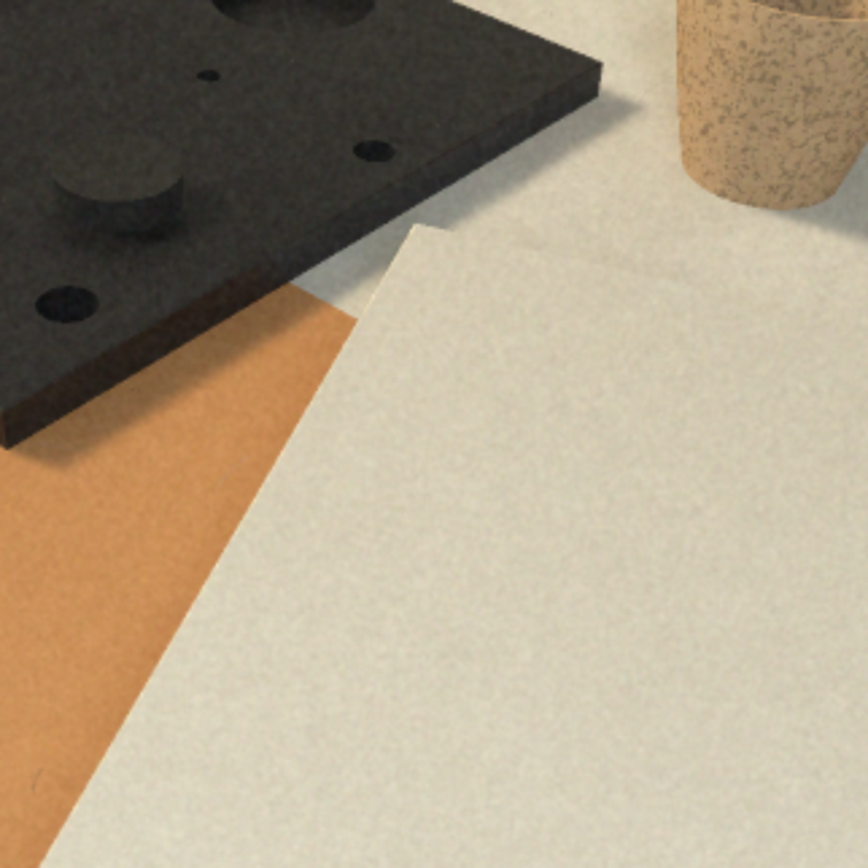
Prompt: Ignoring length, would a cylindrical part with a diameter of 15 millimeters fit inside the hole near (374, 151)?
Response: Nope

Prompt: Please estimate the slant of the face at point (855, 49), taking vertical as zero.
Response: 7 deg

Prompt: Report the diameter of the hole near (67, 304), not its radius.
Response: 14 millimeters

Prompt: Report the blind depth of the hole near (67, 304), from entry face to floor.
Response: 8 millimeters

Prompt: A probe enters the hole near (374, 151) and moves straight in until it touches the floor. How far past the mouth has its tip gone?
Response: 4 millimeters

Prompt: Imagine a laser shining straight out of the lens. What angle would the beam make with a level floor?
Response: 39 deg

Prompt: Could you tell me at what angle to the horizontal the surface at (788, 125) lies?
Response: 78 deg

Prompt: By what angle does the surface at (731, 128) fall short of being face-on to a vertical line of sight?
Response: 78 deg

